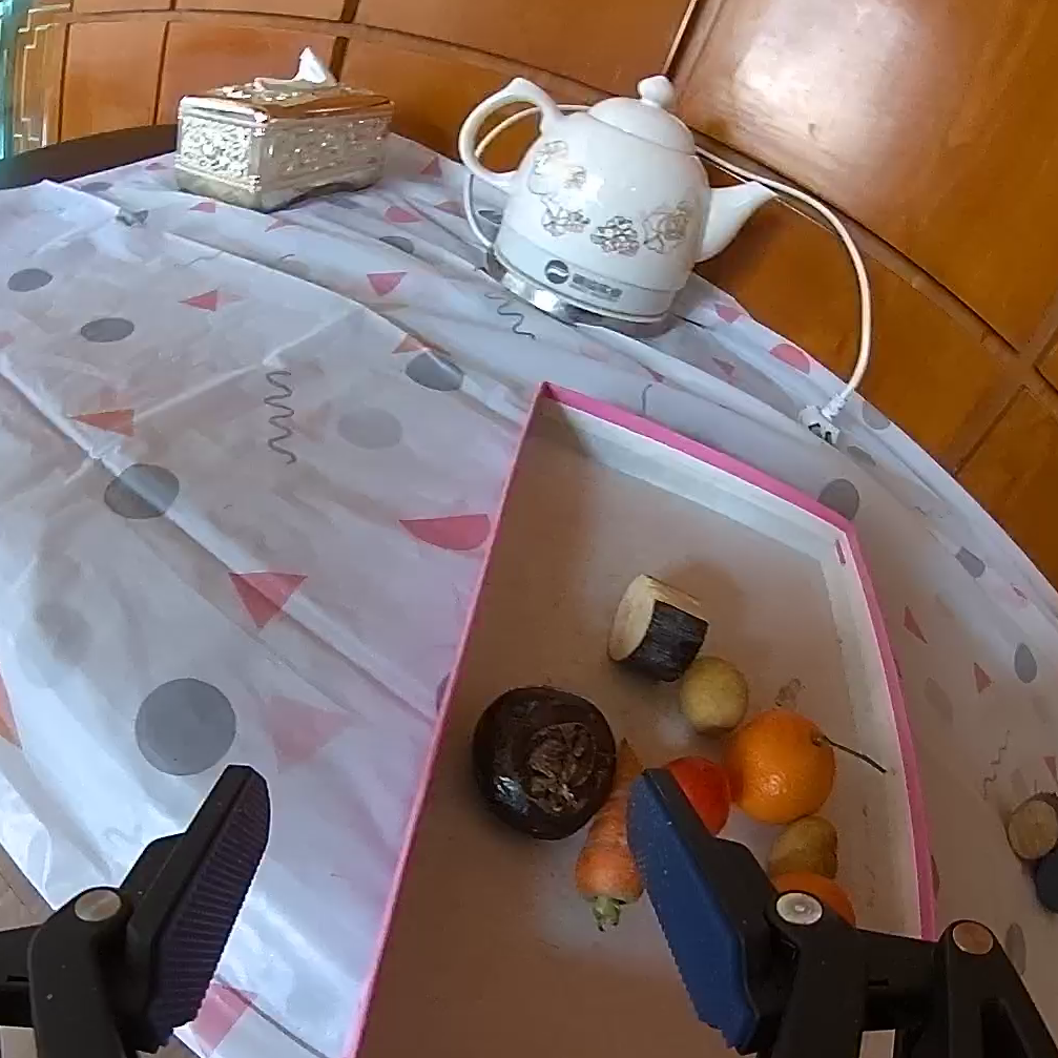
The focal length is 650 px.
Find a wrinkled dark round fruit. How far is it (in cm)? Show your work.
Location: (543, 761)
Opposite edges: (471, 743), (612, 782)
Apparent size = sqrt((612 - 471)^2 + (782 - 743)^2) = 146 px
True size ≈ 4.2 cm
Distance = focal length * true size / apparent size = 650 * 4.2 / 146 = 18.7 cm
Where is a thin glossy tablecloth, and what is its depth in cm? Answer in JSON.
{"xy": [116, 461], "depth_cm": 23.3}
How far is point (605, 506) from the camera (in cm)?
28.8
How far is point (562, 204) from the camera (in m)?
0.372
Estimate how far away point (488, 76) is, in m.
0.481
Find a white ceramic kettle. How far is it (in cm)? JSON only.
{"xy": [599, 220], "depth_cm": 36.7}
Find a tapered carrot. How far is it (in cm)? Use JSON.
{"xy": [609, 855], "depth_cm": 16.4}
